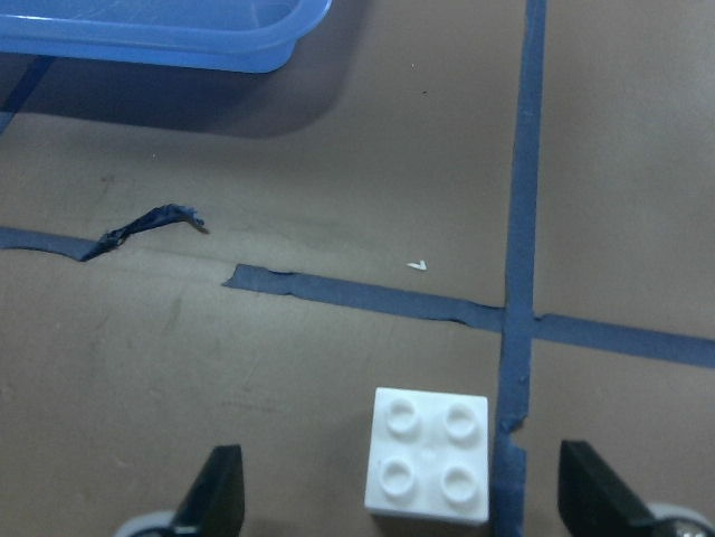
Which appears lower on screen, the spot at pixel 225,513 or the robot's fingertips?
the spot at pixel 225,513

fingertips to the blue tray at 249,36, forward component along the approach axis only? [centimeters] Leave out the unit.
6.3

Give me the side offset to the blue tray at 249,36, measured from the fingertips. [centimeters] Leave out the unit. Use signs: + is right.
-5.7

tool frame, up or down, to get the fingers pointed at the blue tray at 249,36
up

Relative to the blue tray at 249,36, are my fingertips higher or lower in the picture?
lower

